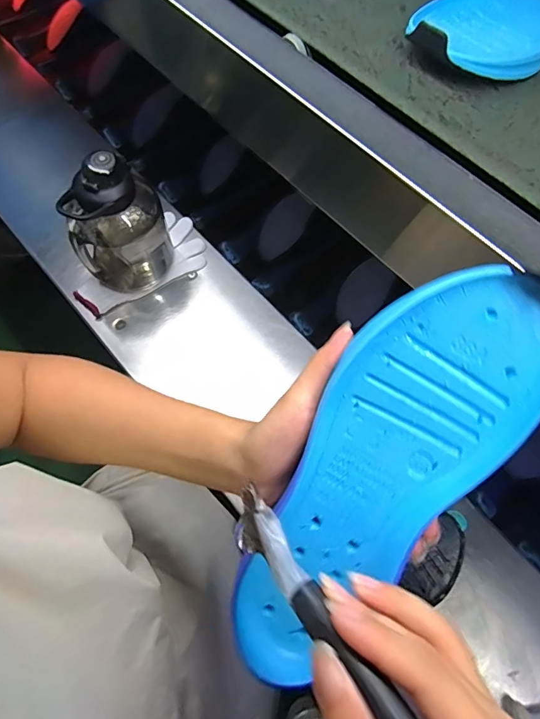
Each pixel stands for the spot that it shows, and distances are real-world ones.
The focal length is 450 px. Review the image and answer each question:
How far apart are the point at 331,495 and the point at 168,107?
854mm

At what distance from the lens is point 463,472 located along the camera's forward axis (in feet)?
0.825

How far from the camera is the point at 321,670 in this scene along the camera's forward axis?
19.6 centimetres

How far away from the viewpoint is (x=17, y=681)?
0.655 ft

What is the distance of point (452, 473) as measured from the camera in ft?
0.835

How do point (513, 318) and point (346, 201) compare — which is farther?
point (346, 201)

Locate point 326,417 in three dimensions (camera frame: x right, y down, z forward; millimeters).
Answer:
(33, 31, 264)

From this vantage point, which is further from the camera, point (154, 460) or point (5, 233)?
point (5, 233)

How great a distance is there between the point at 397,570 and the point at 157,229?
0.587 meters

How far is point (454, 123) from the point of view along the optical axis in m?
0.326

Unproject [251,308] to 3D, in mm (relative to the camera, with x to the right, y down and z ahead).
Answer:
(-29, -87, 732)

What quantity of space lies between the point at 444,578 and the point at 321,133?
26.40 inches

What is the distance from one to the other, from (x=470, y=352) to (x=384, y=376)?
0.152 ft

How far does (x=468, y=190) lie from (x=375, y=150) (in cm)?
7.2

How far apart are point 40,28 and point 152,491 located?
41.04 inches

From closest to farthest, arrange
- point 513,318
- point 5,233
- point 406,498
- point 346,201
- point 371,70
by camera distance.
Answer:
point 513,318
point 406,498
point 371,70
point 346,201
point 5,233

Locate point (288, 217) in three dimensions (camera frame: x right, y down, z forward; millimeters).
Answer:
(34, -259, 786)

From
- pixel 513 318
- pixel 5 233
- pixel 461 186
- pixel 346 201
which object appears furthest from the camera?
pixel 5 233

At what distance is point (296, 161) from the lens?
0.752m

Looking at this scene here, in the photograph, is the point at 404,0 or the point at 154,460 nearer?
the point at 154,460

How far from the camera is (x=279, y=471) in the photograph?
0.274m

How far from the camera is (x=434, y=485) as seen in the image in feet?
0.847

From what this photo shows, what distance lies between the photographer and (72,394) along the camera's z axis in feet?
1.061
